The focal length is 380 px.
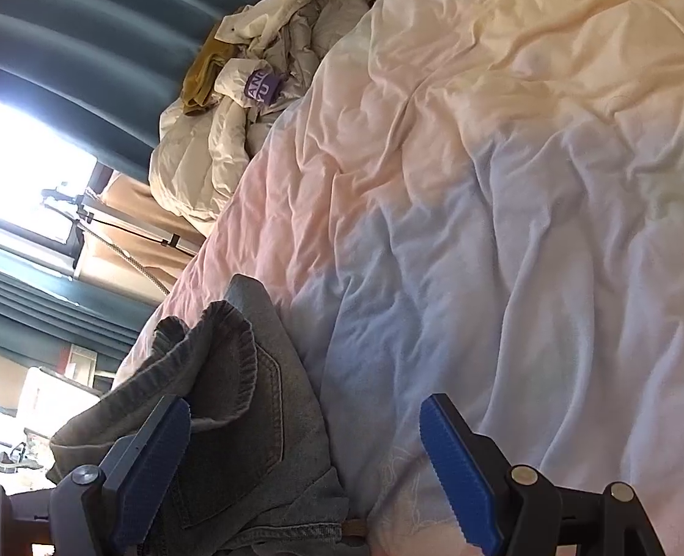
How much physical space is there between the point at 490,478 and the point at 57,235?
203.4 centimetres

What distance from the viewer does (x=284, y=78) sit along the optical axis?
32.99 inches

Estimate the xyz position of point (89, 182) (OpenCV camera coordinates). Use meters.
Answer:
(-1.119, -0.451, 1.370)

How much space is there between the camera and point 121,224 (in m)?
1.161

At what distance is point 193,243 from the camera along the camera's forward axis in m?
1.487

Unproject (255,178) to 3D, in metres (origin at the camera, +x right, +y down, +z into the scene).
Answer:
(-0.118, -0.140, 0.501)

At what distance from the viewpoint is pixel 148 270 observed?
150.8 centimetres

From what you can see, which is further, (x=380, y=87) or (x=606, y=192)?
(x=380, y=87)

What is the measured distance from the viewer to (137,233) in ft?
3.945

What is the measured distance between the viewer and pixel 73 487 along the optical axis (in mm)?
56

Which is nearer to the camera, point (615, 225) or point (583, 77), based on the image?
point (615, 225)

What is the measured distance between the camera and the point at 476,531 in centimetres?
6.6

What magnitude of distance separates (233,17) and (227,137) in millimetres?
416

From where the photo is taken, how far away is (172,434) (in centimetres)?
8.9

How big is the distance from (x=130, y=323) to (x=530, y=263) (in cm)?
187.1

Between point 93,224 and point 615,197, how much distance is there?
1507 millimetres

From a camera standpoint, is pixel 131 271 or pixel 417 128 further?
pixel 131 271

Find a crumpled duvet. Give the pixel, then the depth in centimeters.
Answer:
(569, 194), 20.2 centimeters
